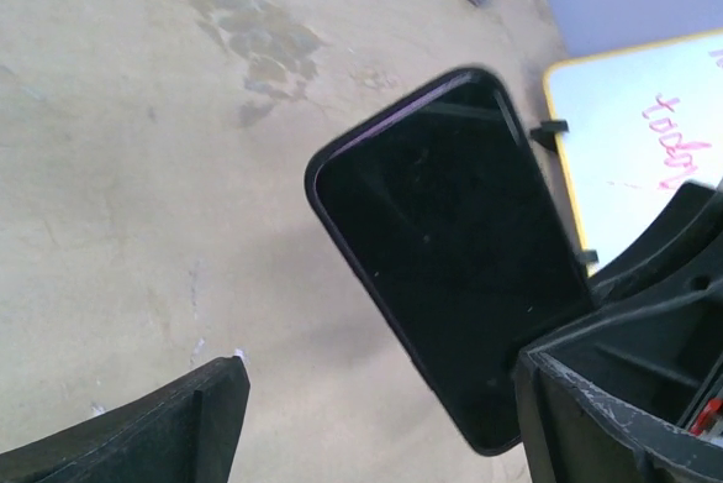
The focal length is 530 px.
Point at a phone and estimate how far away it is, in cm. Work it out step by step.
Position in the image: (429, 197)
Edges: (385, 317), (556, 211)
Apparent size = sqrt((556 - 385)**2 + (317 - 211)**2) = 201 px
True size ~ 7.2 cm
Depth = focal length * true size / apparent size = 530 * 7.2 / 201 = 19.0 cm
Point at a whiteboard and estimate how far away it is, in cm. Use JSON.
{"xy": [639, 98], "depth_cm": 57.7}
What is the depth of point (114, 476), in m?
0.082
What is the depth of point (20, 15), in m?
0.251
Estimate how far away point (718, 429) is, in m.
0.223
